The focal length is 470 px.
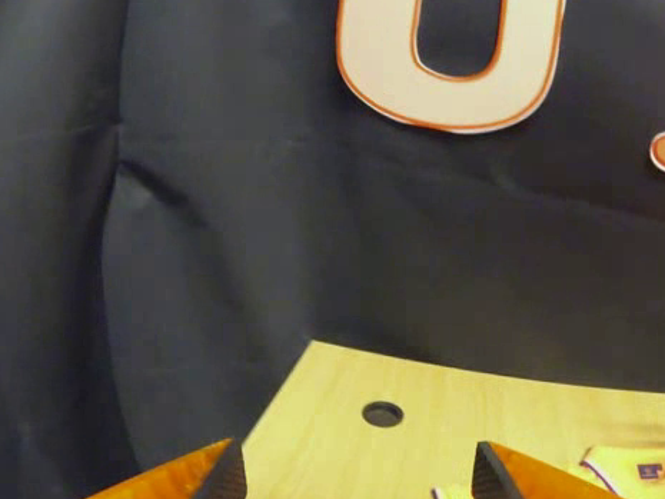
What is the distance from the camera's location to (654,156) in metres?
0.454

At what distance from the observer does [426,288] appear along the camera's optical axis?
2.191ft

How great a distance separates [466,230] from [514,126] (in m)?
0.176

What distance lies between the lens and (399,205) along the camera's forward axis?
63.3 cm

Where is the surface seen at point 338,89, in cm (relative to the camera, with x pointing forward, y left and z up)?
(60.5, -0.5, 25.5)

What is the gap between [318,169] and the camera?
663 mm

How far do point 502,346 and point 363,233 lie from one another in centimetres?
29.5

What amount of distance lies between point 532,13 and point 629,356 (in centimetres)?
58.3

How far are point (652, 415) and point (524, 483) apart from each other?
646mm

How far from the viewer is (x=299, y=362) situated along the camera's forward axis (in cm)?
71.1

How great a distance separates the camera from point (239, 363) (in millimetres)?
745

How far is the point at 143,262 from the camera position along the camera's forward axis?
25.32 inches

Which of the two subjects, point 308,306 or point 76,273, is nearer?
point 76,273

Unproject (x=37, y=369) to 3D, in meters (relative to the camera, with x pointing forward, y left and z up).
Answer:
(0.499, 0.395, -0.177)

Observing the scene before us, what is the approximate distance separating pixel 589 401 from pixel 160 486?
681 mm

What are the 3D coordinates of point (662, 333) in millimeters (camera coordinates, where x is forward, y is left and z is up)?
(552, -499, -145)

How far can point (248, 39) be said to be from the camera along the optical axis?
1.916ft

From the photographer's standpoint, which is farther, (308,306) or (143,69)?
(308,306)

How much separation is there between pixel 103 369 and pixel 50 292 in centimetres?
18.5

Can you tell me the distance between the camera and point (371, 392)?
2.101ft
